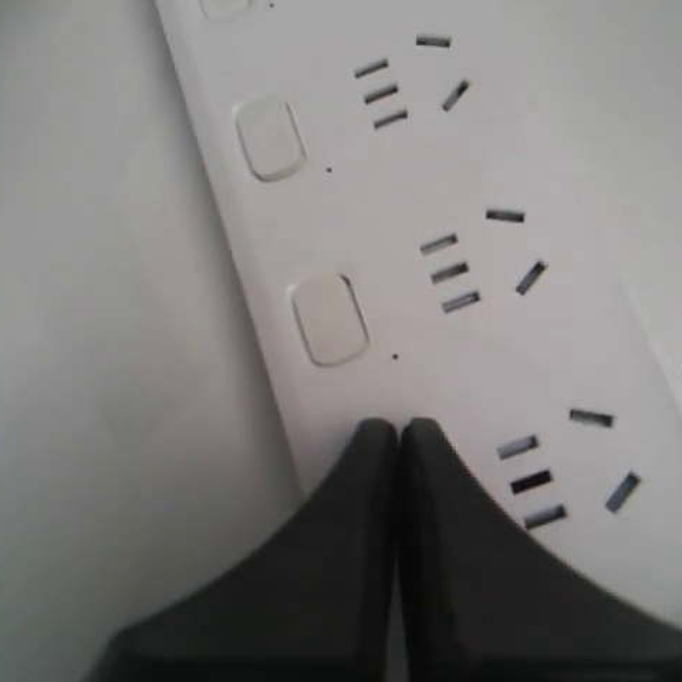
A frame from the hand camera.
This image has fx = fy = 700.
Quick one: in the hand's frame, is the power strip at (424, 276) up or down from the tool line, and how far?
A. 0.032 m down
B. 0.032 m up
B.
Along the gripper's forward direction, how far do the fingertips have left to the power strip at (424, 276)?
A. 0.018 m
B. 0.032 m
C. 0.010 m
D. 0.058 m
B.
